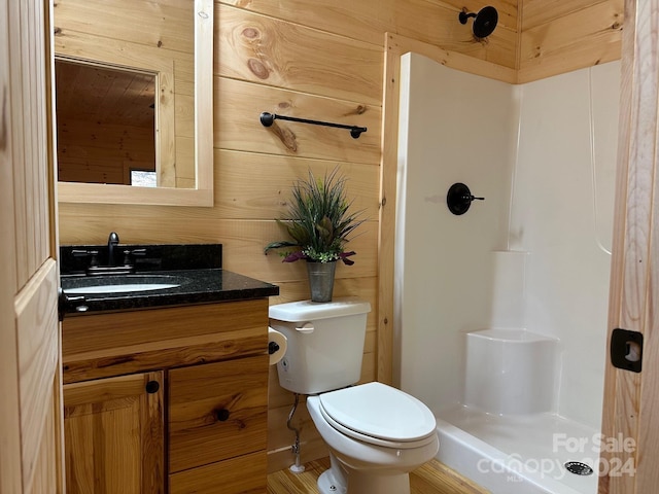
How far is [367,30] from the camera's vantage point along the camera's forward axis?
204cm

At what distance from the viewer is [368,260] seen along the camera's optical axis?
2117 millimetres

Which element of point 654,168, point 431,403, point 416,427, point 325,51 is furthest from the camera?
point 431,403

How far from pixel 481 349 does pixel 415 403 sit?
2.96 feet

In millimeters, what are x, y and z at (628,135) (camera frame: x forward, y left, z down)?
(687, -455, -170)

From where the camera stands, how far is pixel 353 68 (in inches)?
79.5

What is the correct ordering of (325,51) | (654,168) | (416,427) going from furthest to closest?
1. (325,51)
2. (416,427)
3. (654,168)

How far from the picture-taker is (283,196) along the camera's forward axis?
1.88 m

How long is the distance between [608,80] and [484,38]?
645 mm

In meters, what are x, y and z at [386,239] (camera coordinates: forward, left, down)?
(2.14, -0.27, -0.04)

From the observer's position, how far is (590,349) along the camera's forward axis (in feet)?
7.18

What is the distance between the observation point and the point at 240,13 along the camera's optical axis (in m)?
1.73

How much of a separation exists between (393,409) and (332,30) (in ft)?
5.12

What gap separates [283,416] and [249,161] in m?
1.08

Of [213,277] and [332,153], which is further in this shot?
[332,153]

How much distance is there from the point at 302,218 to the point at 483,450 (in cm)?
121

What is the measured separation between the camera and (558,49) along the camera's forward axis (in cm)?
234

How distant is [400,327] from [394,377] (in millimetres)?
247

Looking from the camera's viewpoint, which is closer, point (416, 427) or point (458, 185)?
point (416, 427)

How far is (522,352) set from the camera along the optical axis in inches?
89.7

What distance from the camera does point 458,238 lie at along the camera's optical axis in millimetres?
2348

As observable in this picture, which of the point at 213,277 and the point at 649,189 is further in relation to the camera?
the point at 213,277

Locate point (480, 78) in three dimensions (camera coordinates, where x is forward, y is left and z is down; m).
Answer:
(2.36, -0.79, -0.88)
